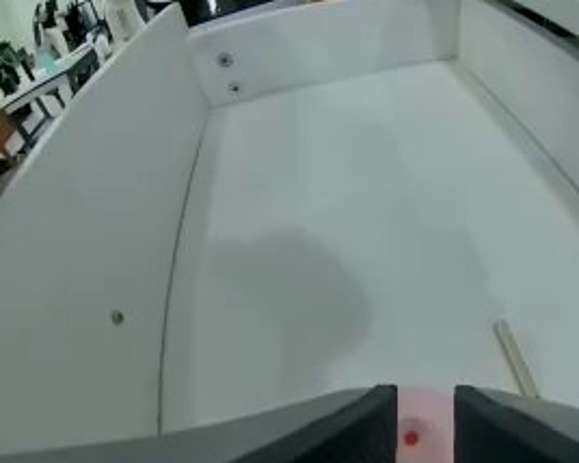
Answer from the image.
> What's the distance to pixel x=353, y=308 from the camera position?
Around 173 mm.
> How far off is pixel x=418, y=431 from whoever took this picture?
Around 123 mm.
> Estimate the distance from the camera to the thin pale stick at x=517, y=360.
Around 123 mm.
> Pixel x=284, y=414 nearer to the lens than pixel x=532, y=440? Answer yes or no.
No.
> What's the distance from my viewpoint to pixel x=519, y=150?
Around 201 mm.
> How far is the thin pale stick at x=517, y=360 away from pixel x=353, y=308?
Around 90 mm.
